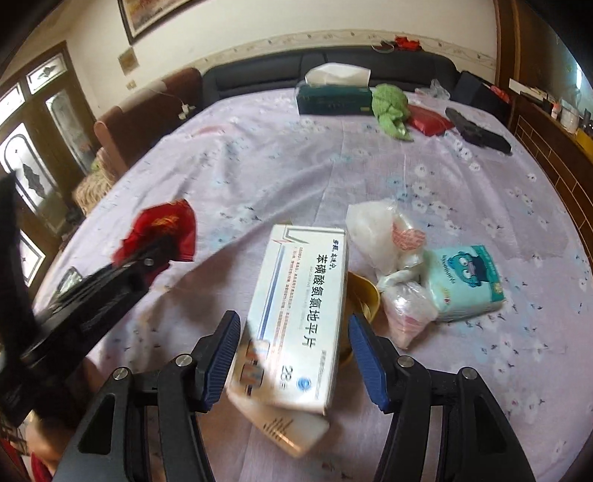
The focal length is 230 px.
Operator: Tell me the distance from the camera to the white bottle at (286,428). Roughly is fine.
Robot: 9 centimetres.
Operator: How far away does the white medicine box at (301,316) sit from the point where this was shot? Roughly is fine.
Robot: 12 centimetres.
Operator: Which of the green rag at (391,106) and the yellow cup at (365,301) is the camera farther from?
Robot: The green rag.
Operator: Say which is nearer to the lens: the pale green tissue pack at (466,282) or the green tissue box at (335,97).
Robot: The pale green tissue pack.
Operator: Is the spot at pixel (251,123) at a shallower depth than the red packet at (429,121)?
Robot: Nope.
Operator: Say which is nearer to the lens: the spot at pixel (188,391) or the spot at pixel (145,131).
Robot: The spot at pixel (188,391).
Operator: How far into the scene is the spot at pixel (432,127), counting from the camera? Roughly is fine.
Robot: 32 centimetres.
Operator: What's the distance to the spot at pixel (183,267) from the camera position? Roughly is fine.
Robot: 21 centimetres.
